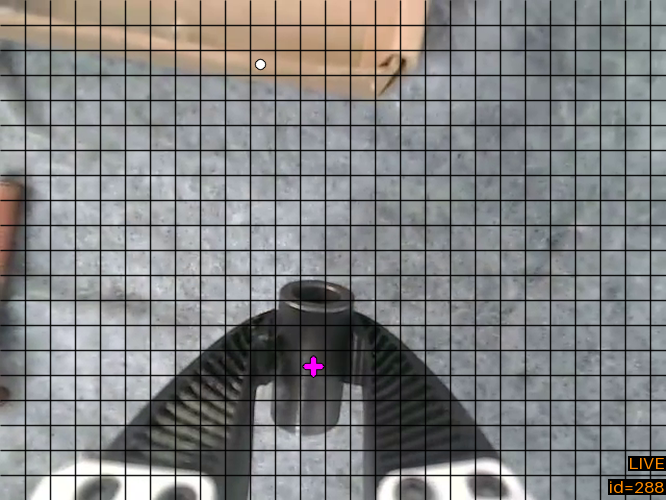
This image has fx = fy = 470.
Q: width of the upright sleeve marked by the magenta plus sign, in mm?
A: 20 millimetres.
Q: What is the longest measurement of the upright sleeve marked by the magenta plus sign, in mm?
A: 38 millimetres.
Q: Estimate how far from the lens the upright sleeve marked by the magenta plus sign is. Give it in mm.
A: 114 millimetres.
